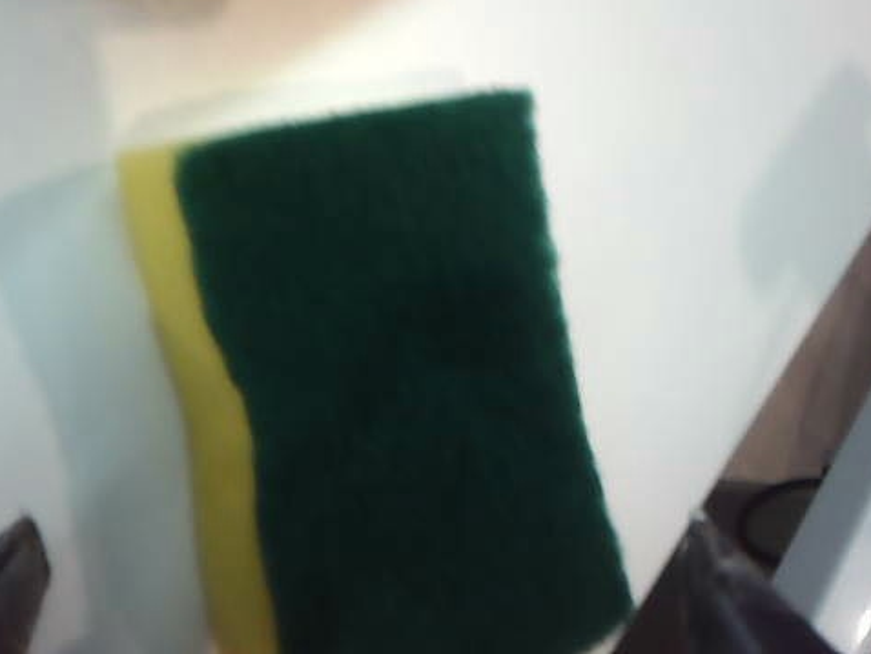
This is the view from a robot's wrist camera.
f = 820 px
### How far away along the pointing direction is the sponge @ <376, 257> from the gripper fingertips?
1.7 in

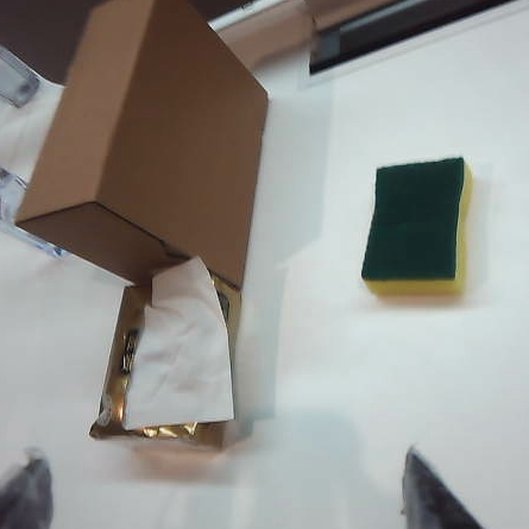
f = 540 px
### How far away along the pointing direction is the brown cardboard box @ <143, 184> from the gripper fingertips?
12.2 in

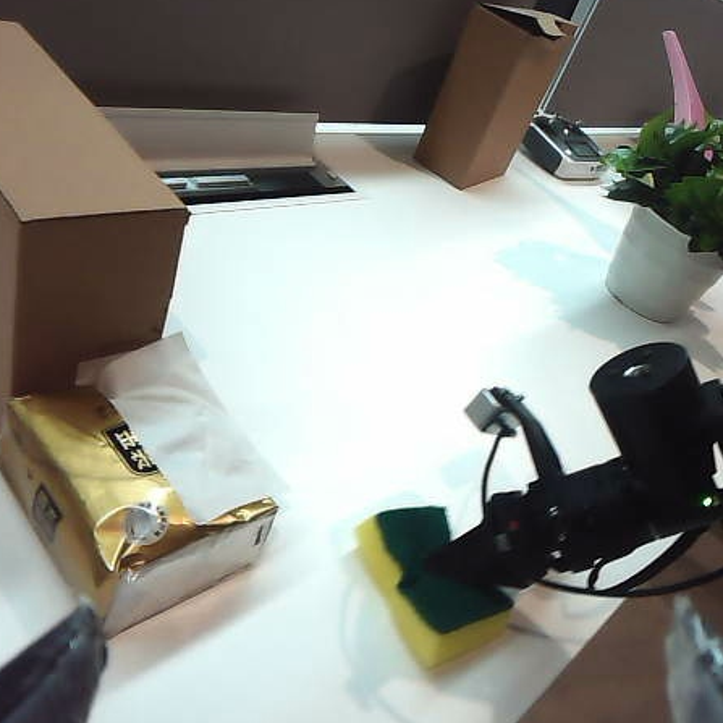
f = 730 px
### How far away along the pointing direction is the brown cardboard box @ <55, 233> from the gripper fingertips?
11.4 in

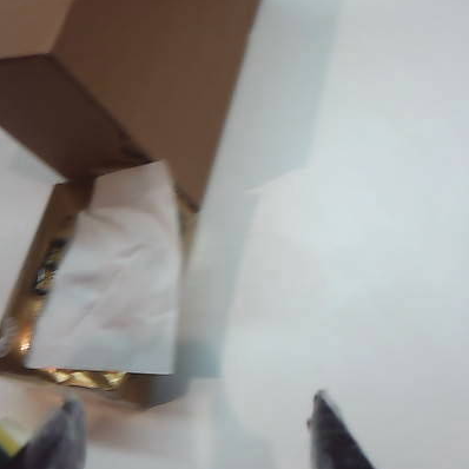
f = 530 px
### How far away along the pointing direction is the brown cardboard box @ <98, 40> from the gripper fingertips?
9.1 in

